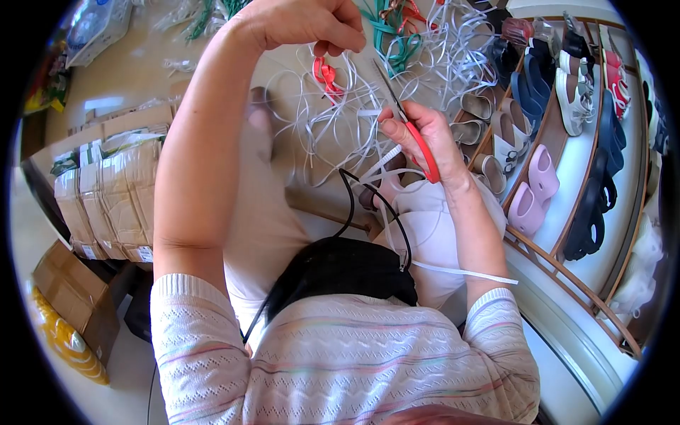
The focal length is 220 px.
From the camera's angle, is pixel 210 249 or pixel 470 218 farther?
pixel 470 218

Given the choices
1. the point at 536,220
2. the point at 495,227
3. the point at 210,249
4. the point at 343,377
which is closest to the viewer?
the point at 343,377

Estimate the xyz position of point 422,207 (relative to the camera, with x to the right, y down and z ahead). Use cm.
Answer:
(16.7, 0.5, 44.6)

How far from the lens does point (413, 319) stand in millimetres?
225

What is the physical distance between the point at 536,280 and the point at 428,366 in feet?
1.752

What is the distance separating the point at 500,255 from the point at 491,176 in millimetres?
397

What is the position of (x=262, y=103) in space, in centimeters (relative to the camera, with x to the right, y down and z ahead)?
(-22.8, -28.5, 53.7)

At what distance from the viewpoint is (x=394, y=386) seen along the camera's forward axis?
0.449ft

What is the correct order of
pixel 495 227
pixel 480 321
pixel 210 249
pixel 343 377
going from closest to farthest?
pixel 343 377
pixel 210 249
pixel 480 321
pixel 495 227

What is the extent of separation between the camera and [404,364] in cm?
15.6

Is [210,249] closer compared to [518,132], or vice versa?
[210,249]

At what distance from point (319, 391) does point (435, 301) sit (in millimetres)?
311

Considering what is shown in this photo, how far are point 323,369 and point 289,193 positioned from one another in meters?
0.607

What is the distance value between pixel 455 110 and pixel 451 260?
630 mm

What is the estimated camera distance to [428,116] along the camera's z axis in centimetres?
21.7

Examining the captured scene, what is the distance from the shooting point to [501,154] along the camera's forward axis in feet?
1.752

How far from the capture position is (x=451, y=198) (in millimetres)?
259

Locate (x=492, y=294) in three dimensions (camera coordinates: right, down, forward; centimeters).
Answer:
(20.7, 12.4, 23.5)

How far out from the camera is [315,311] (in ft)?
0.674

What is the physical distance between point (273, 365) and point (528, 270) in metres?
0.667

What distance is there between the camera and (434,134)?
8.64 inches

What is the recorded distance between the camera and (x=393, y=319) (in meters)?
0.221
